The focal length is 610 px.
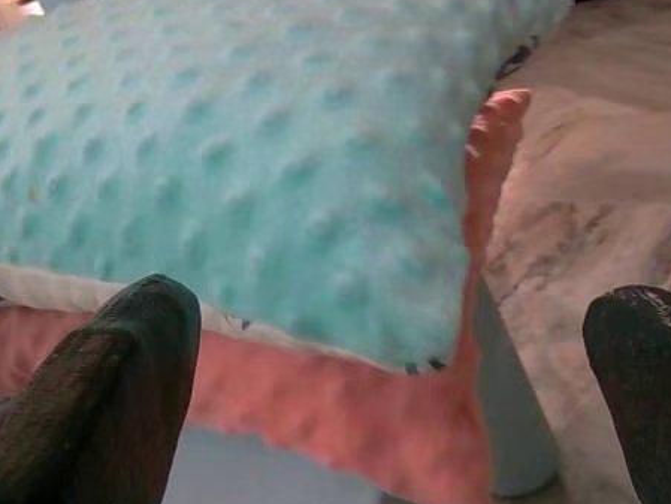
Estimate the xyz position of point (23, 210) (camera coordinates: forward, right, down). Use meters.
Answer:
(0.214, -0.109, -0.015)

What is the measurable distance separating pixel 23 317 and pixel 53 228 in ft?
0.353

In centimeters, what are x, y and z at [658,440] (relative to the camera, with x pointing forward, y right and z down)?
(8.1, 4.3, 2.5)

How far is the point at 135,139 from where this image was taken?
0.628 ft

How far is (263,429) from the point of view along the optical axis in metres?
0.234

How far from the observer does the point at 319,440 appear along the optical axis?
22.0 centimetres

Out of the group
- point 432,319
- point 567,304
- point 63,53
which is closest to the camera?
point 432,319

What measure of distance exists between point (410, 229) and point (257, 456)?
139mm

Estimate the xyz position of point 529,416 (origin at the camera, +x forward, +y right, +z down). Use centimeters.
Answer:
(56.1, 17.9, 15.1)

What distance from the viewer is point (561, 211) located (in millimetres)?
946

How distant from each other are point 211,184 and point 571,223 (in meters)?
0.840

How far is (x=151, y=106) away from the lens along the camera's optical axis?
0.198 meters

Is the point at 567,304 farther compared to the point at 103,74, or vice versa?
the point at 567,304

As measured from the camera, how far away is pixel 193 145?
0.179m

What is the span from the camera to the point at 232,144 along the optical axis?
17.3cm

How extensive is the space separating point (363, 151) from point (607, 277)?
0.737 metres

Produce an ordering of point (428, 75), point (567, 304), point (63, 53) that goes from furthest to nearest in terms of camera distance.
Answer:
point (567, 304)
point (63, 53)
point (428, 75)

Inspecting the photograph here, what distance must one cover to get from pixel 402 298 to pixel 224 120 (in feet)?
0.246

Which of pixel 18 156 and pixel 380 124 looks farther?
pixel 18 156

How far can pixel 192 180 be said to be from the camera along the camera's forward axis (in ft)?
0.572

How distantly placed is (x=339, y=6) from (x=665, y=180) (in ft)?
2.843

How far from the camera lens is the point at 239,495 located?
0.242 m

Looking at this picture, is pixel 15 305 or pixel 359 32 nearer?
pixel 359 32
